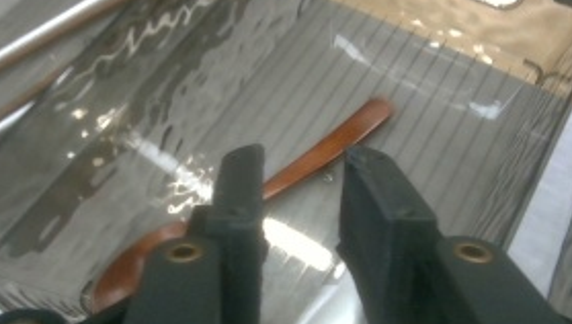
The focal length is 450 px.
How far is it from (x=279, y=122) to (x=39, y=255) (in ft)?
0.463

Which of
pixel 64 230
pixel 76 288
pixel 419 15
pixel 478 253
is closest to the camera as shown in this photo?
pixel 478 253

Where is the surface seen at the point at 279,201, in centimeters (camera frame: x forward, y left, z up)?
(24.0, 0.4, -2.1)

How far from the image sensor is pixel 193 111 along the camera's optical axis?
0.237 meters

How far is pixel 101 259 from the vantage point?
22.5cm

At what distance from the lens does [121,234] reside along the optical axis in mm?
231

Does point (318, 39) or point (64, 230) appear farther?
point (318, 39)

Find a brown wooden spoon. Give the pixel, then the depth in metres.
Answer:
(312,160), 0.239 metres

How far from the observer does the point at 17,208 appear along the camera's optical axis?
0.670ft

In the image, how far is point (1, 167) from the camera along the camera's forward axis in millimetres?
184

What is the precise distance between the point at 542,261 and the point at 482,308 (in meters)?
0.196

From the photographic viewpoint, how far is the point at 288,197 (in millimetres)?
241

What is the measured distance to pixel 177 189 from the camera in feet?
0.804

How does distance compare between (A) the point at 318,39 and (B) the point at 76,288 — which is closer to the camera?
(B) the point at 76,288

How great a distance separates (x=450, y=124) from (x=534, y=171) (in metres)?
0.094

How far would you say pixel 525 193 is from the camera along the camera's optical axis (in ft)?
0.529

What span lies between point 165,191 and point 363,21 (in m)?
0.165

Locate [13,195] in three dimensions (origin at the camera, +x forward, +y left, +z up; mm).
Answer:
(198, 125, -15)
